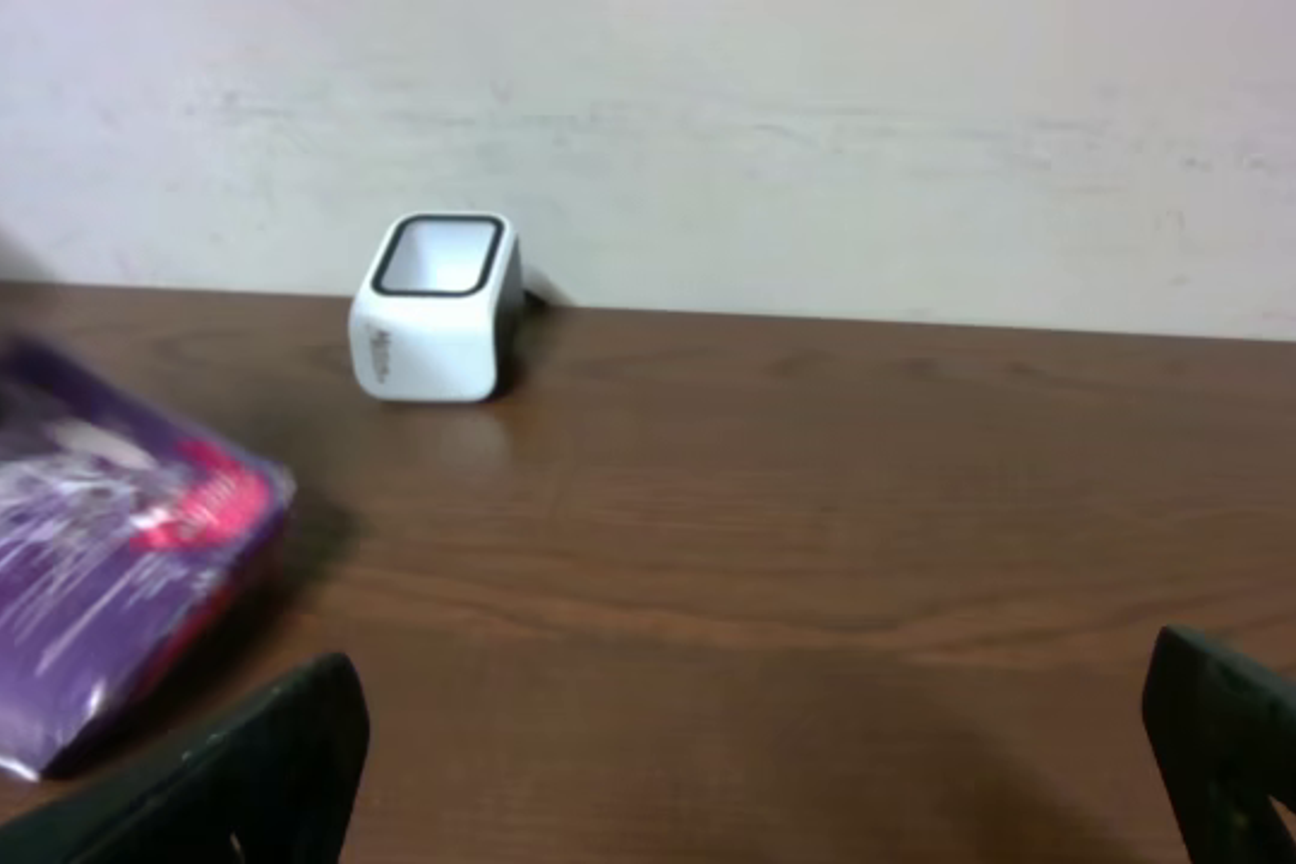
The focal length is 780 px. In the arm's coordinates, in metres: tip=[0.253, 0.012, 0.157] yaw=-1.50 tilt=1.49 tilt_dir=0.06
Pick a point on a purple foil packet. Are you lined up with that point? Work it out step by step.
Purple foil packet: pixel (128, 507)
Going straight down, the gripper lands: below the picture
Offset right in the picture ≈ -0.233 m
Offset up in the picture ≈ 0.179 m
Picture right, in the arm's axes = (cos(yaw), sin(yaw)) = (cos(-1.50), sin(-1.50)) = (0.071, -0.997)
Picture up, in the arm's axes = (-sin(yaw), cos(yaw)) = (0.997, 0.071)
Move = offset right * picture right + offset up * picture up = -0.233 * (0.071, -0.997) + 0.179 * (0.997, 0.071) = (0.162, 0.245) m
Target = tip + move = (0.253, 0.012) + (0.162, 0.245) = (0.415, 0.257) m
Distance to move = sqrt(0.162^2 + 0.245^2) = 0.294 m
Lined up (within 0.02 m)? 0.294 >= 0.02, so no
